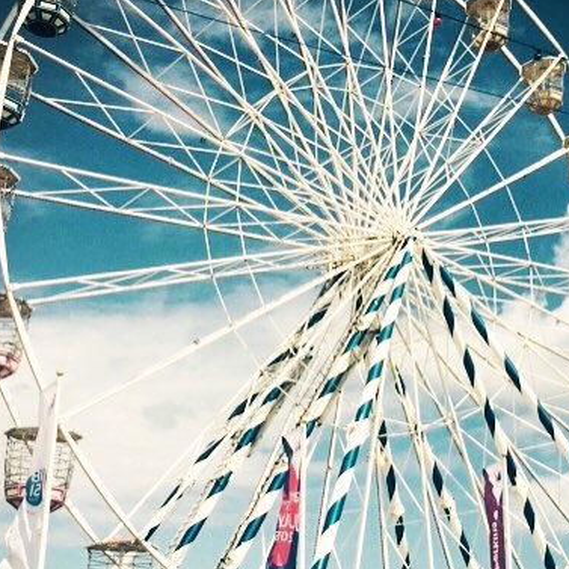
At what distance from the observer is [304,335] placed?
79.3ft

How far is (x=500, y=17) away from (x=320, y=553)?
16514mm

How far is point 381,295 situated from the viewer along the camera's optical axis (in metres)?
23.5

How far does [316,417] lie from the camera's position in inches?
880

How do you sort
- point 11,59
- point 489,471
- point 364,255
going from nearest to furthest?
point 489,471 < point 11,59 < point 364,255

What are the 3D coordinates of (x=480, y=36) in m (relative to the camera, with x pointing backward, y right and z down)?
(-28.23, 5.45, -6.86)

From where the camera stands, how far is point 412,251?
2461 cm

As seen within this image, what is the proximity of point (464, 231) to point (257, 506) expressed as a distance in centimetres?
855

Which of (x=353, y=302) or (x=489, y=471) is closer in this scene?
(x=489, y=471)

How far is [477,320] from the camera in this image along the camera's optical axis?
2369cm

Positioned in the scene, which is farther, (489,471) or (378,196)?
(378,196)

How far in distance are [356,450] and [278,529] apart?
4.41m

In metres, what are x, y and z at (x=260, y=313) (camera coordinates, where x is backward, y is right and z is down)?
(-22.99, -0.54, 0.65)

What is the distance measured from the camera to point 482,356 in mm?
24325

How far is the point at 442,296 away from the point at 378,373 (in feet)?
10.5

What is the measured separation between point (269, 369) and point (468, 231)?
20.0 ft

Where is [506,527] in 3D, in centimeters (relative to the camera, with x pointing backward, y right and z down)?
(-1760, 392, 430)

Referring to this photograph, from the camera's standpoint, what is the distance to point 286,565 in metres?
15.8

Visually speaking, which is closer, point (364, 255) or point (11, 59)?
point (11, 59)

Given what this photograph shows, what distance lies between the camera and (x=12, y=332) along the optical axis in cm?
2072

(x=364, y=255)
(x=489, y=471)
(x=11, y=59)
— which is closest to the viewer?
(x=489, y=471)

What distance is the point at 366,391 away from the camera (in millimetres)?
21755

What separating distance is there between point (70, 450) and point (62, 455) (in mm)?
278
